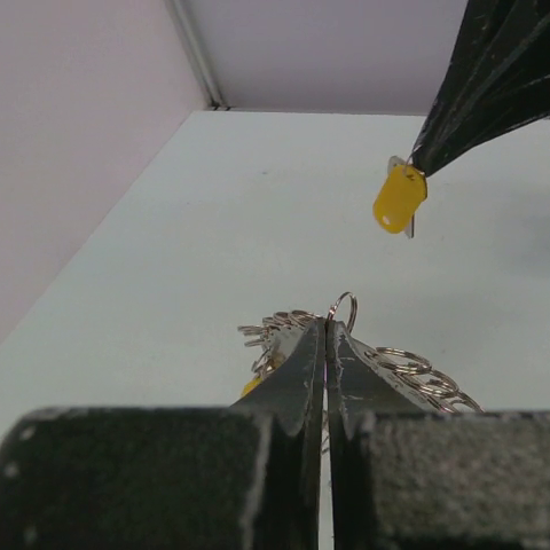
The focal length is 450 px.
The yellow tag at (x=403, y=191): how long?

~1.2 in

